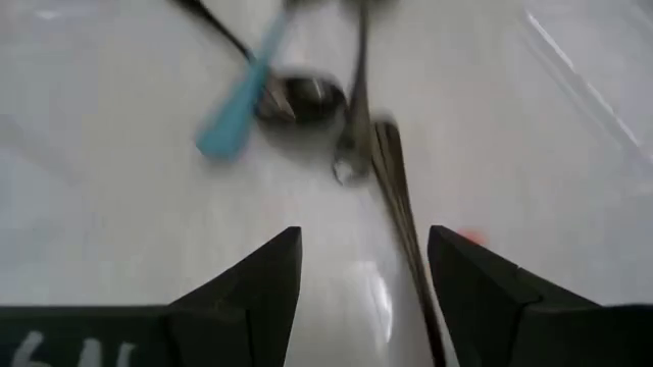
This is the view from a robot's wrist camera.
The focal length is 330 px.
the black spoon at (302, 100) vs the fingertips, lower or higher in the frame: Higher.
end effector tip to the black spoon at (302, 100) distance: 0.08 m.
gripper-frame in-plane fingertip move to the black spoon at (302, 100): Left by 0.02 m and up by 0.04 m.
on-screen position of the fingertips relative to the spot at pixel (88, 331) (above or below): Above.
